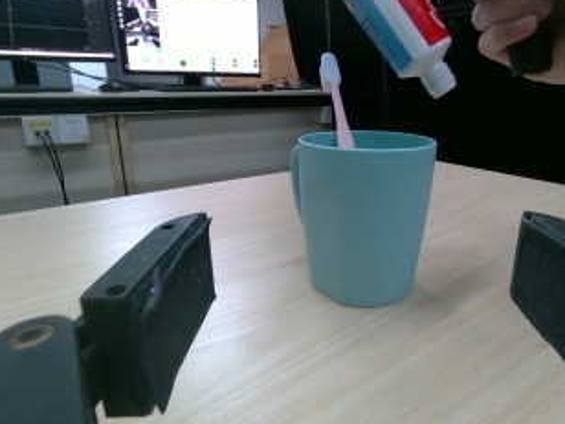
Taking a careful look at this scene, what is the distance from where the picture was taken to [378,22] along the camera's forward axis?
22.6 cm

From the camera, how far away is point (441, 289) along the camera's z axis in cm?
26.4

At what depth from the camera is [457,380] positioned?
0.183 metres

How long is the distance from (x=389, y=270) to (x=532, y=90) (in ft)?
3.744

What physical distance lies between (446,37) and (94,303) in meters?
0.234

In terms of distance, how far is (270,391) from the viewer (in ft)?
0.604

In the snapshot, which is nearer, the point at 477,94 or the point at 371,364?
the point at 371,364

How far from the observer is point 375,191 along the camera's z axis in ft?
0.708

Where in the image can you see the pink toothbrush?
(334, 100)

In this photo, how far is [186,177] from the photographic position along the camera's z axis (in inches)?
60.26

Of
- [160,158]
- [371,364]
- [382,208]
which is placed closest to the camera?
[371,364]

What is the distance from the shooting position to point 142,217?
16.85 inches

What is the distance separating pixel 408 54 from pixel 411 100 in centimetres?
139.4

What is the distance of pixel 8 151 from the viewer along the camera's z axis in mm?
1208

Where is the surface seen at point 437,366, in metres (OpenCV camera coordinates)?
(0.078, 0.078, 0.193)

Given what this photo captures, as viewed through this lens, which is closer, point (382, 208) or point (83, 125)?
point (382, 208)

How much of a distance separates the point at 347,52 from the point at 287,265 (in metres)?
1.225

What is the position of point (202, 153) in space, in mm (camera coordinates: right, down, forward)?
(-296, -223, 1539)
